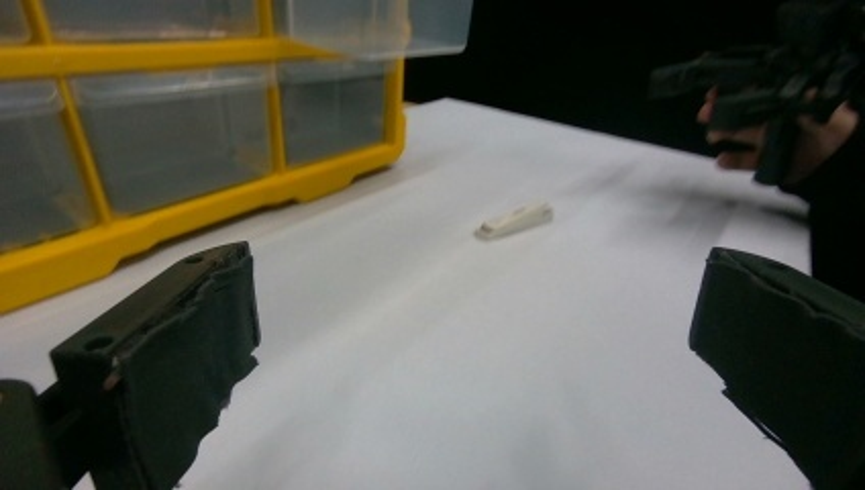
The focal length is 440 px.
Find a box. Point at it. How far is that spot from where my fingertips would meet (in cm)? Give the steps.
Where the fingertips would meet: pixel (470, 274), depth ≈ 11.4 cm
Box: pixel (45, 211), depth ≈ 23.1 cm
Forward = object depth - fingertip depth = 23.1 - 11.4 = 11.7 cm
Right of the fingertips ≈ -21.3 cm
Down from the fingertips ≈ -2.5 cm
Distance = √(forward² + right² + down²) = √(11.7² + (-21.3)² + (-2.5)²) = 24.4 cm
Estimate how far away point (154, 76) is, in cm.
24.5
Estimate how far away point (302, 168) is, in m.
0.353
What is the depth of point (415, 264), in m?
0.292
